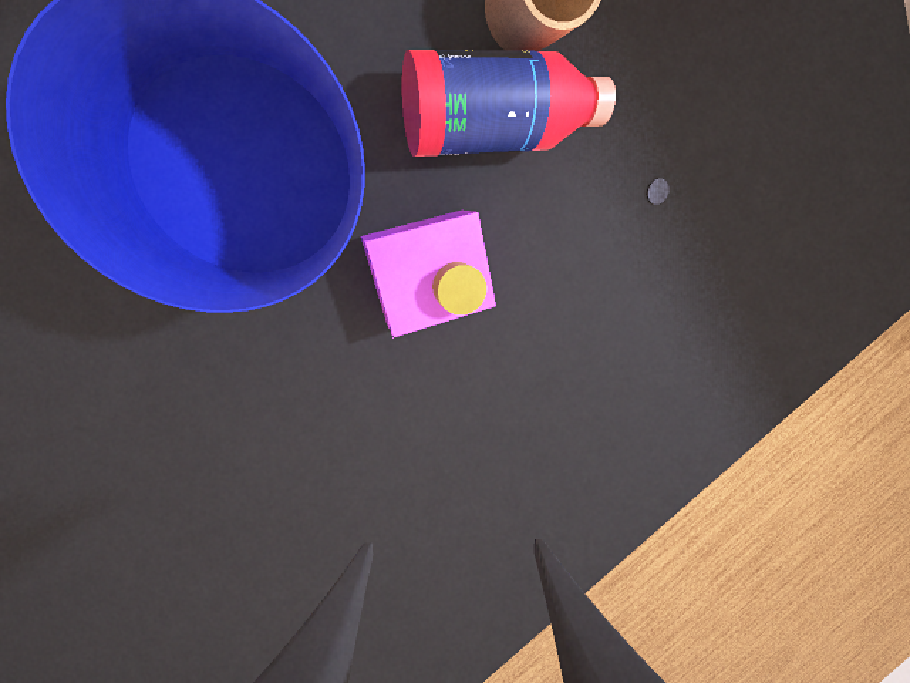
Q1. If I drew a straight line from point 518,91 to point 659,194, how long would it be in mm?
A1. About 175 mm

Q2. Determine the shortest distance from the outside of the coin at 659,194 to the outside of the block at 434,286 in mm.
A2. About 161 mm

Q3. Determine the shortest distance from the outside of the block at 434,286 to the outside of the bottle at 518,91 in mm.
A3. About 37 mm

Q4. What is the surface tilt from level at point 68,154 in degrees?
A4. About 89 degrees

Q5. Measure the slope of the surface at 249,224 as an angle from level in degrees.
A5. About 0 degrees

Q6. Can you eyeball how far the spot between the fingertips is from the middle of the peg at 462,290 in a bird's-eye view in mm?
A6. About 66 mm

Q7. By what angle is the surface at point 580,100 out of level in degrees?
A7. About 31 degrees

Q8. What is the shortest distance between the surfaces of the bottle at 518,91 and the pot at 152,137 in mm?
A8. About 39 mm

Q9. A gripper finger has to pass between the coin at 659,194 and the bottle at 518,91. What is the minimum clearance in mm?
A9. About 83 mm

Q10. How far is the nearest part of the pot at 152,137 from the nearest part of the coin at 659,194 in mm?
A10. About 242 mm

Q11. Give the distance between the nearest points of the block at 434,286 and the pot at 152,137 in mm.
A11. About 15 mm

